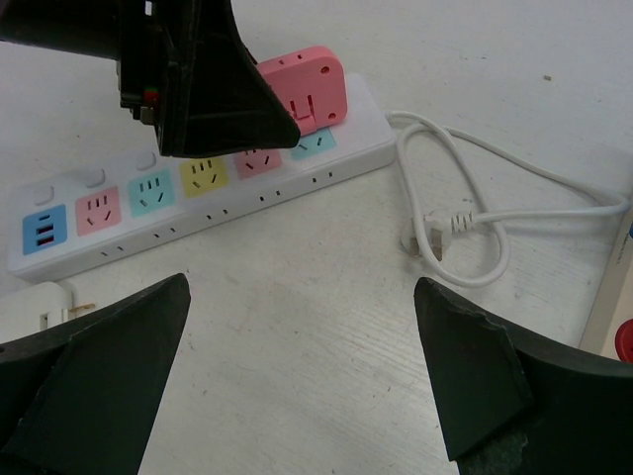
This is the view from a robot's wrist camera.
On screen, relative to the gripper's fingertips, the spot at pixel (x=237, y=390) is lower.
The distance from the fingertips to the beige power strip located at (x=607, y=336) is 0.187m.
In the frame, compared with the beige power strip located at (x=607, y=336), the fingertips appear higher.
